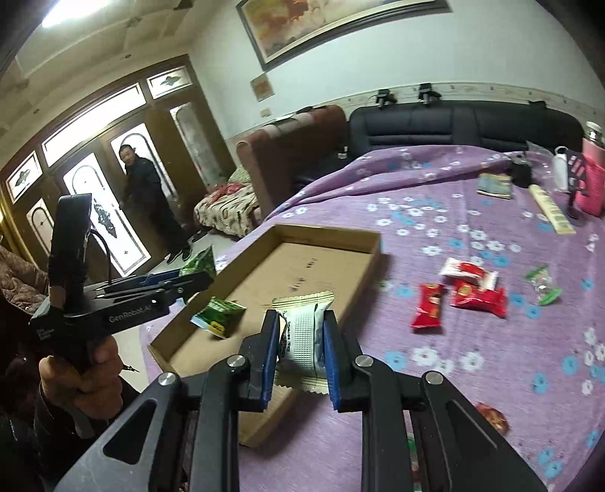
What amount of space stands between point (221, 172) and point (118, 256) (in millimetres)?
1869

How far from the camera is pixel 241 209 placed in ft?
5.999

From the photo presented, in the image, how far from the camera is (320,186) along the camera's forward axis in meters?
0.528

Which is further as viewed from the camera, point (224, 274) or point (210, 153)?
point (210, 153)

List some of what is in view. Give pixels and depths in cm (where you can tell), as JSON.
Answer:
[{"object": "person", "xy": [148, 189], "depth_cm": 201.1}, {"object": "clear green-ended sweet", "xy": [543, 284]}, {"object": "purple flowered cloth", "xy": [472, 378], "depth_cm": 14.6}]

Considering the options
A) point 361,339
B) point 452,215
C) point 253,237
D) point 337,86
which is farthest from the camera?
point 337,86

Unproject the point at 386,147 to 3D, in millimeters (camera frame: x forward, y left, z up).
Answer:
(1379, -585, 733)

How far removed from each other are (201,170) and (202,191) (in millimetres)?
294

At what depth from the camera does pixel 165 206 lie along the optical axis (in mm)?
2226

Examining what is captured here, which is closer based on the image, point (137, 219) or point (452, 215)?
point (452, 215)

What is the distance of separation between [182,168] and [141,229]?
3.188 feet

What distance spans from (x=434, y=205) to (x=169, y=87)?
354.7 centimetres

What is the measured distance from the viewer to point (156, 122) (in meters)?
2.268

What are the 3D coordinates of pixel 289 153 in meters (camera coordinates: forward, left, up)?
(1.443, 0.070, 0.679)

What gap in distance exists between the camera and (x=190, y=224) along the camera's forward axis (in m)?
2.964

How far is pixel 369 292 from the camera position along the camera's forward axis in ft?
0.909

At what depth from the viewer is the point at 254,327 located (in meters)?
0.280

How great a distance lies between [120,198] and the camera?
2.215 meters
